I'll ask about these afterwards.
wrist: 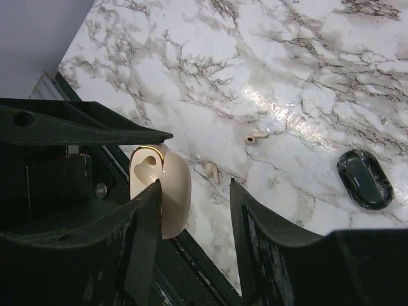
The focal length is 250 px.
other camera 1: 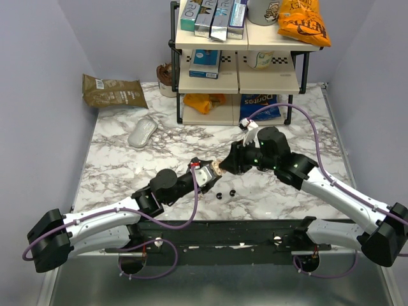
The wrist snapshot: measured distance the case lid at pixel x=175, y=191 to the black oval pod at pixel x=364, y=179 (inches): 8.3
